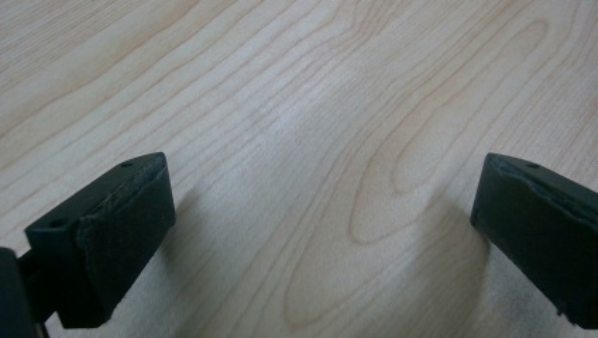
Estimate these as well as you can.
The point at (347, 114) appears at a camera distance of eleven centimetres.
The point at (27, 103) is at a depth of eleven centimetres.
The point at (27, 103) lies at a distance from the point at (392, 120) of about thirteen centimetres.
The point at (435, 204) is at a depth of ten centimetres.
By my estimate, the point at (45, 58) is twelve centimetres from the camera.
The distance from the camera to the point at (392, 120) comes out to eleven centimetres.
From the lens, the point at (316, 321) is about nine centimetres away.
